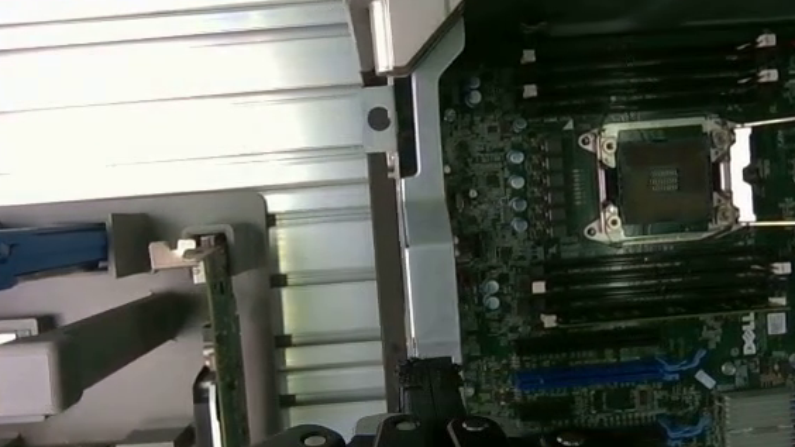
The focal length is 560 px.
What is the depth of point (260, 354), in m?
0.359
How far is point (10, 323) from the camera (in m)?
0.342
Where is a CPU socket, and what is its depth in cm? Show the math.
Pixel: (663, 176)
Edges: (598, 185), (729, 176)
Size in pixels = sqrt((729 - 598)**2 + (185 - 176)**2) = 131 px
True size ~ 8.1 cm
Distance = focal length * true size / size in pixels = 560 * 8.1 / 131 = 34.6 cm
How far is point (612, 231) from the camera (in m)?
0.341
